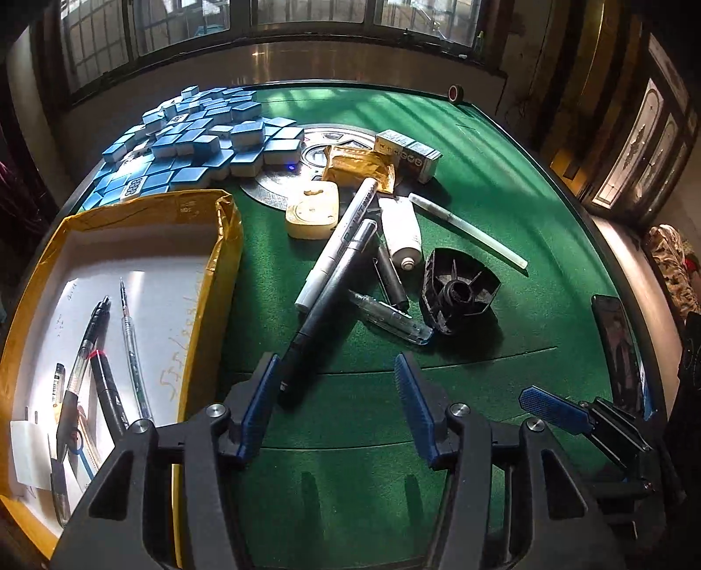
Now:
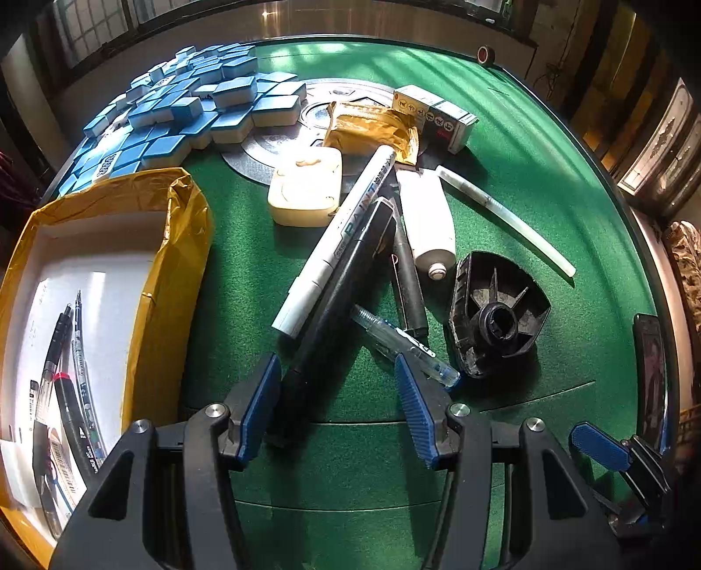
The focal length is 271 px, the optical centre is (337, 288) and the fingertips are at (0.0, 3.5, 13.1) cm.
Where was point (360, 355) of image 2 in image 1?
[356, 324]
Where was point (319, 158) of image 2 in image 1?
[321, 189]
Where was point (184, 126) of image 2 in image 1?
[205, 160]
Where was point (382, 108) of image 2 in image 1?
[366, 150]
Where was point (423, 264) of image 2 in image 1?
[397, 258]
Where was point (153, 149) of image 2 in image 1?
[180, 177]
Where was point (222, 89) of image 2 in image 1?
[237, 131]
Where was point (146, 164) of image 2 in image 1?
[174, 188]
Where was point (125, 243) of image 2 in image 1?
[163, 249]
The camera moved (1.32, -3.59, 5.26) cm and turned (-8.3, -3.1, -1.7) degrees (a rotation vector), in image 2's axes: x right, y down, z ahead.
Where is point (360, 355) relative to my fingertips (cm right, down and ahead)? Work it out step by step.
Match in image 1: (356, 324)
Lens distortion: small
With the camera's turn undone = (356, 324) rotated by (8.3, 3.1, 1.7) degrees = (370, 285)
Parallax in y = 285 - 355 = -70 px
Pixels from centre = 285 - 288 = -3 px
Depth = (focal length * move down - pixels from centre * move ahead) / parallax = (271 * (-3.59) - (-3) * 5.26) / (-70) = (-972.89 - (-15.78)) / (-70) = -957.11 / (-70) = 13.7 cm
Right of the camera = (x - centre x) * depth / focal length = (360 - 337) * 13.7 / 271 = 1.2 cm
Down from the camera = (y - centre y) * depth / focal length = (355 - 288) * 13.7 / 271 = 3.4 cm
Offset = (right, down, depth) - fingertips = (1.2, 3.4, 13.7) - (0.0, 3.5, 13.1) = (1.2, -0.1, 0.6) cm
If I closed now, would that point be between the fingertips? maybe
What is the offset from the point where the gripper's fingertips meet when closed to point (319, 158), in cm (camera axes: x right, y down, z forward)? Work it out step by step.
Match in image 1: (321, 189)
Lens distortion: too large to triangulate
Depth: about 17.0 cm
Right of the camera: about -1.3 cm
Down from the camera: about -8.9 cm
Offset = (right, down, depth) - fingertips = (-1.3, -8.9, 17.0) - (0.0, 3.5, 13.1) = (-1.3, -12.4, 3.9) cm
If I closed now, would that point be between the fingertips? no
